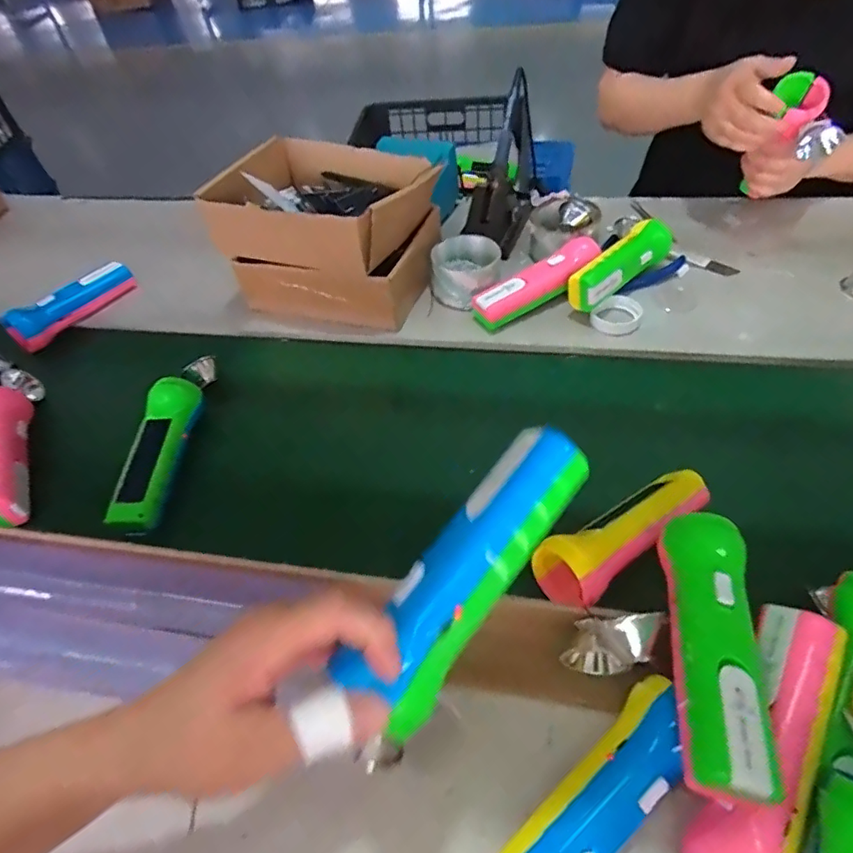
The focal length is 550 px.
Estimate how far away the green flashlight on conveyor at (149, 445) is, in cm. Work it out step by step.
Edge pixels: (182, 378), (128, 529)
Actual size ≈ 15.1 cm
Size in pixels = √((182 - 128)² + (529 - 378)²) = 160 px
Distance from the camera = focal length × actual size / size in pixels = 550 × 15.1 / 160 = 51.9 cm
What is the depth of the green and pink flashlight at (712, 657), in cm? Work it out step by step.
Edge pixels: (691, 513), (734, 802)
Actual size ≈ 17.4 cm
Size in pixels = √((734 - 691)² + (802 - 513)²) = 292 px
Distance from the camera = focal length × actual size / size in pixels = 550 × 17.4 / 292 = 32.8 cm
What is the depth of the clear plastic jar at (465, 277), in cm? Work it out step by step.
Edge pixels: (465, 234), (465, 310)
Actual size ≈ 9.3 cm
Size in pixels = 310 - 234 = 76 px
Distance from the camera = focal length × actual size / size in pixels = 550 × 9.3 / 76 = 67.3 cm
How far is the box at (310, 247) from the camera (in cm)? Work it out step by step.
Edge pixels: (199, 211), (438, 211)
Actual size ≈ 29.2 cm
Size in pixels = 438 - 199 = 239 px
Distance from the camera = focal length × actual size / size in pixels = 550 × 29.2 / 239 = 67.2 cm
